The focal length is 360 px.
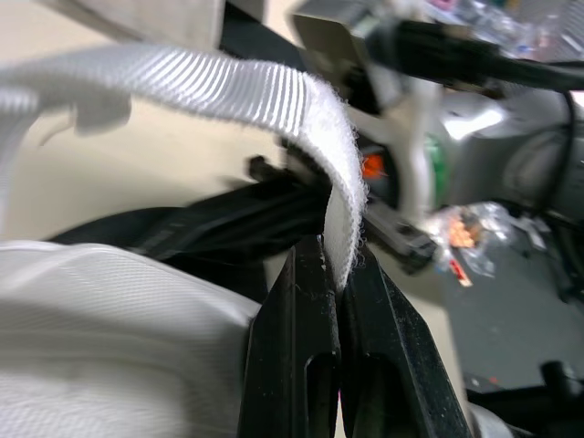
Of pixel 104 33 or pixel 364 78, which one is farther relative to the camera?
pixel 104 33

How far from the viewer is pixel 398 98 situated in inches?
4.95

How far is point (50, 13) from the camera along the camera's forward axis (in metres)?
0.26

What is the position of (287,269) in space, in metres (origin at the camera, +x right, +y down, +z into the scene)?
(-0.001, 0.010, 0.072)

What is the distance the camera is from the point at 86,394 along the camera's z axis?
0.09 metres

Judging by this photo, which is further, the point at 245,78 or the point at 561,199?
the point at 561,199

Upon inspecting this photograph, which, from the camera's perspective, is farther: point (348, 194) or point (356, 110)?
point (356, 110)

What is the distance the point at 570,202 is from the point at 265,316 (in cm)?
19.5

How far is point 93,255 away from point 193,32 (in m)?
0.23

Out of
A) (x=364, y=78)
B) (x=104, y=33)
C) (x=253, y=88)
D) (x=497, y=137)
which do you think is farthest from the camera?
(x=104, y=33)

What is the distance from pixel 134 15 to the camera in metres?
0.27

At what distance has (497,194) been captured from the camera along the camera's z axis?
0.633 ft

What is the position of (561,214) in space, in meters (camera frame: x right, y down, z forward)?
(0.146, -0.003, 0.194)

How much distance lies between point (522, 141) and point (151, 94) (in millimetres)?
178

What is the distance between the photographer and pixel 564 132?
0.17 meters

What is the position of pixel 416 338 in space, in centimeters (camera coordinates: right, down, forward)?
(2.1, 2.1, 6.2)

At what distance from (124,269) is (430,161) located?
0.426 ft

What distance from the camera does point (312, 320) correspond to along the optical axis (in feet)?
0.20

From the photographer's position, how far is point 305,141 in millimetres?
60

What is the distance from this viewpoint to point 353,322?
0.204ft

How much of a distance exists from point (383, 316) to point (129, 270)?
2.42 inches

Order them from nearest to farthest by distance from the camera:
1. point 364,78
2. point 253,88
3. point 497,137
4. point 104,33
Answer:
point 253,88, point 364,78, point 497,137, point 104,33
